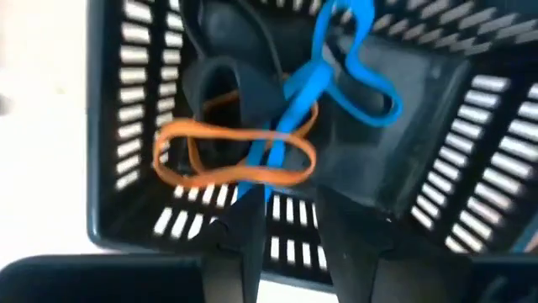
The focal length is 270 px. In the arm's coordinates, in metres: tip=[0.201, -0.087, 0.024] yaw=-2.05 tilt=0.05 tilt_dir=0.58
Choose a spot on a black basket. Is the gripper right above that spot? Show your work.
Black basket: at (450, 180)
Going straight down, the gripper lands at: (291, 162)
Gap right in the image ≈ 0.074 m
Gap up in the image ≈ -0.001 m
Image right, in the arm's axes = (cos(yaw), sin(yaw)) = (cos(-2.05), sin(-2.05)) = (-0.461, -0.887)
Image up, in the arm's axes = (-sin(yaw), cos(yaw)) = (0.887, -0.461)
Move = gap right * image right + gap up * image up = 0.074 * (-0.461, -0.887) + (-0.001) * (0.887, -0.461) = (-0.035, -0.065) m
Goal = tip + move = (0.201, -0.087) + (-0.035, -0.065) = (0.166, -0.152) m
Length of the move = sqrt((-0.035)^2 + (-0.065)^2) = 0.074 m
Lined up (within 0.02 m)? 0.074 >= 0.02, so no
